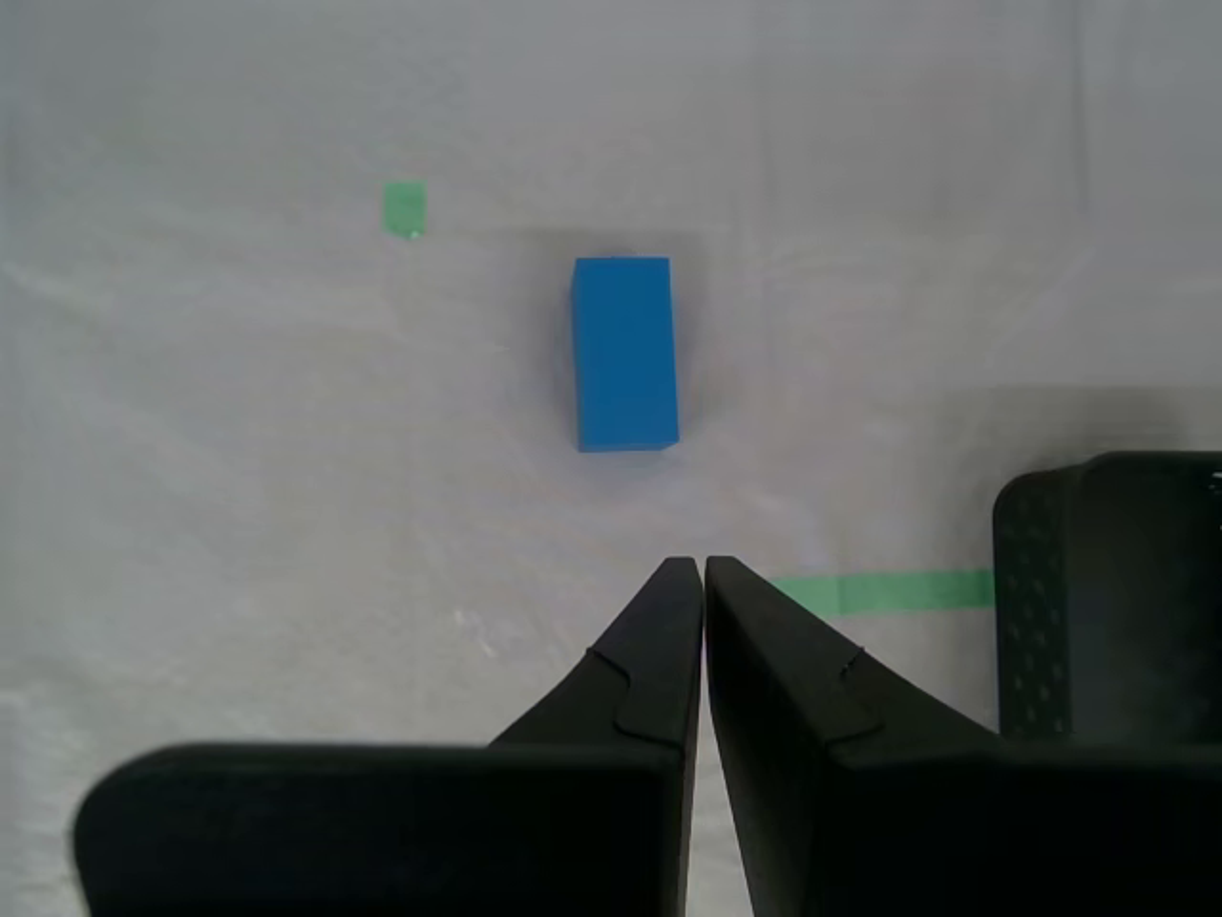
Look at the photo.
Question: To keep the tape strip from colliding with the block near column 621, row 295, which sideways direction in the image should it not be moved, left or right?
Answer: left

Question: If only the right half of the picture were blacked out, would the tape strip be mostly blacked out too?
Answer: yes

